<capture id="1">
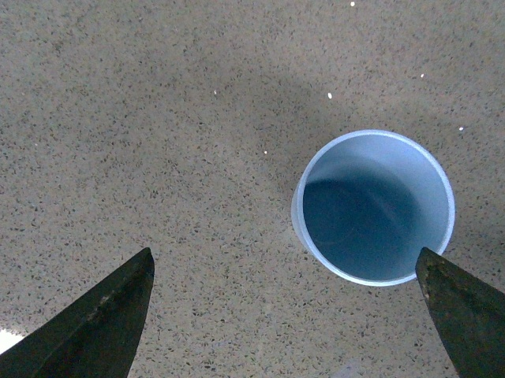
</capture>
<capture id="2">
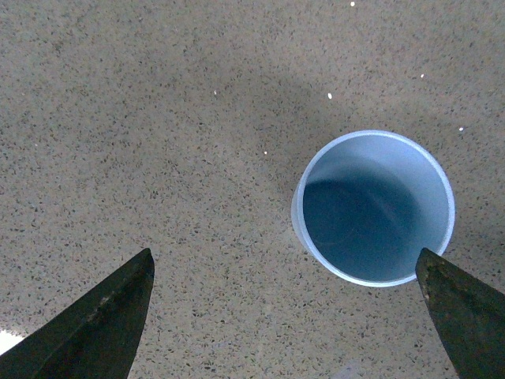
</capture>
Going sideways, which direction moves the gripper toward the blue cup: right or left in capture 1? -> right
